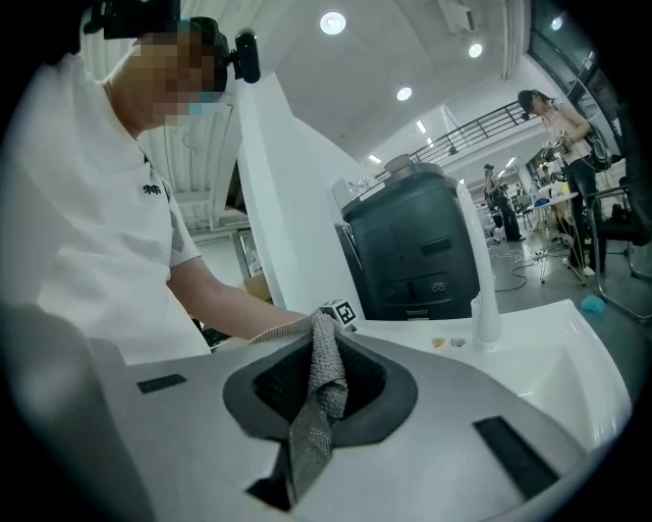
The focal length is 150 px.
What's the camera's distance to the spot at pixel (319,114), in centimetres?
About 277.9 cm
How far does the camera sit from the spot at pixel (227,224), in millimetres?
About 2953 mm
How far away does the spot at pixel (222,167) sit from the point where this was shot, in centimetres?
About 156.7 cm
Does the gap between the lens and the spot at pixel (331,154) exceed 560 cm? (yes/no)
No
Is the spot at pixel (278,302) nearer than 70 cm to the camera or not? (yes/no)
No
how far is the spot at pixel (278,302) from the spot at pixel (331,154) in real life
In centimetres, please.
About 262.4 cm
